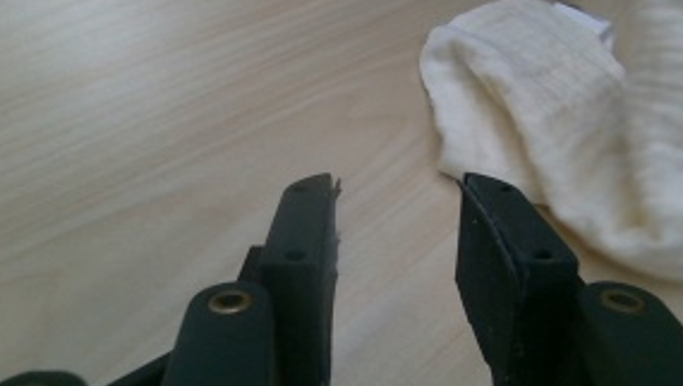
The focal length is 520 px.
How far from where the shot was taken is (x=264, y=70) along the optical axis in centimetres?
21.6

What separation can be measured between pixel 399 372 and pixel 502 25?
0.18 m

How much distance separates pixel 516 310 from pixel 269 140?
0.14 metres

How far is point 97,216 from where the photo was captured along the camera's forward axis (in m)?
0.17

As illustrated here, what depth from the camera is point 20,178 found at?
0.556 feet

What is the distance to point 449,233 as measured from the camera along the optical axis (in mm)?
181

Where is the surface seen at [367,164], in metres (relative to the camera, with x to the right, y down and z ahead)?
(0.010, -0.011, 0.194)

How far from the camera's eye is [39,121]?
18.4 cm

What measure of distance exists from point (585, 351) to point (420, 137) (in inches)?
5.78

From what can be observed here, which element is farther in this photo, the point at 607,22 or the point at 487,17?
the point at 607,22

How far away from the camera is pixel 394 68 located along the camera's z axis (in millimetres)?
229

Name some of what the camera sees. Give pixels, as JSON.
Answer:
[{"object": "cloth", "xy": [679, 137]}]

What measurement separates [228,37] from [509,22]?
5.33 inches

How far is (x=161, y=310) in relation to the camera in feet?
0.50

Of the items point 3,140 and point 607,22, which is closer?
point 3,140

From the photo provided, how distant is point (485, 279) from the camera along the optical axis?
8.5cm

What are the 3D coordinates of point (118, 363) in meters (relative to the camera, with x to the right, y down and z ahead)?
(-0.060, 0.046, 0.141)

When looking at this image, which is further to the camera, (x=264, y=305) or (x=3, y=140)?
(x=3, y=140)
